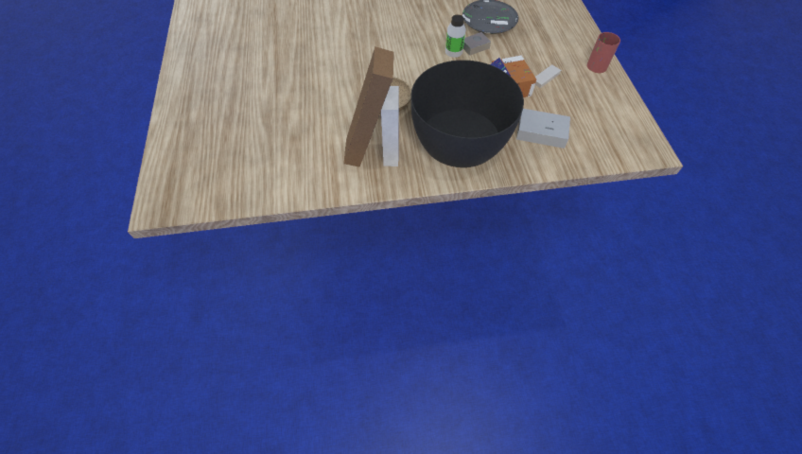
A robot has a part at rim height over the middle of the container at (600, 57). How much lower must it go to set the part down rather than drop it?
~7cm
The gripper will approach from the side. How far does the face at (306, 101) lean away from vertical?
~90°
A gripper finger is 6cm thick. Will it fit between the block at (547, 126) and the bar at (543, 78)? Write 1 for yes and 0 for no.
1
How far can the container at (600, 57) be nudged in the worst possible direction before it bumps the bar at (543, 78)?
~8cm
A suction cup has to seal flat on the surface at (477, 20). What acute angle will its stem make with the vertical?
~1°
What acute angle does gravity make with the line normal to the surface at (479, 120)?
~1°
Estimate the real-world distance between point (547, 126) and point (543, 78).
~18cm
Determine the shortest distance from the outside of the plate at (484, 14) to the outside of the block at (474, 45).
~1cm
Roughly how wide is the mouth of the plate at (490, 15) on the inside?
~14cm
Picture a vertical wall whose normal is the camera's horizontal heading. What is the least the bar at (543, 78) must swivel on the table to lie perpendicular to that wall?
~47°
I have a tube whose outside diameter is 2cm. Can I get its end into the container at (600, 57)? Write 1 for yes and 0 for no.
1
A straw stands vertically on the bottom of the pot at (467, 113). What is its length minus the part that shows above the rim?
~11cm
